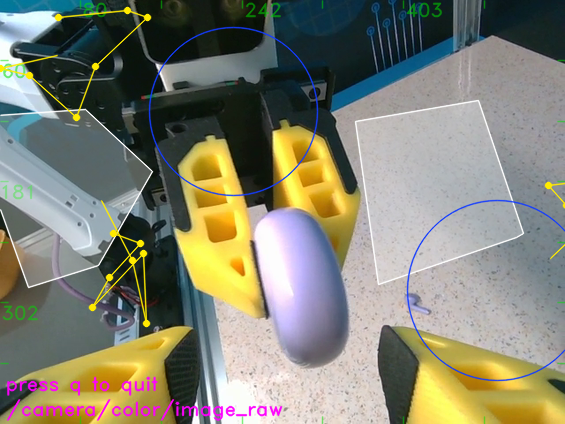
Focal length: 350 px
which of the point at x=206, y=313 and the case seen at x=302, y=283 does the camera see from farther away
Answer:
point at x=206, y=313
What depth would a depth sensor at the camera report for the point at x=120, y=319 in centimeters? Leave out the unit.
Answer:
55.8
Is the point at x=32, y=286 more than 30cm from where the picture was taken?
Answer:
Yes
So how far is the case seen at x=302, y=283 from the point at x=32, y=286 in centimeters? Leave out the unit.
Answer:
80.7
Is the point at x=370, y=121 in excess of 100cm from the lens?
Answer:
No
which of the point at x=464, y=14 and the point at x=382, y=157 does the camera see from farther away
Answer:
point at x=464, y=14
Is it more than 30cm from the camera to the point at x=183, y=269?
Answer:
Yes
